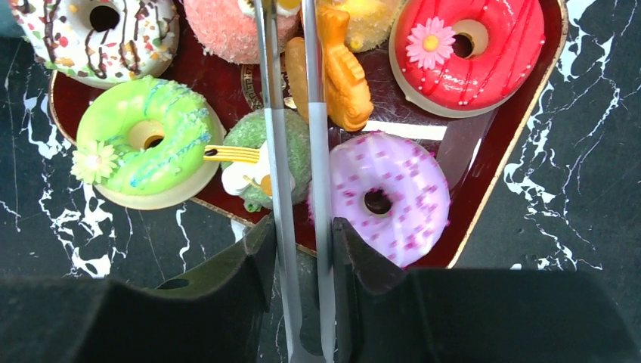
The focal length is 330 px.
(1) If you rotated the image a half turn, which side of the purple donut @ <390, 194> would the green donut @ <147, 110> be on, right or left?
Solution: right
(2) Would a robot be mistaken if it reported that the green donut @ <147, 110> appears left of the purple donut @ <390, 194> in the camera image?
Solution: no
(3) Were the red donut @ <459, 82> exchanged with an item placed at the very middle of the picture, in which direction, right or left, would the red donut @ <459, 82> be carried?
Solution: left
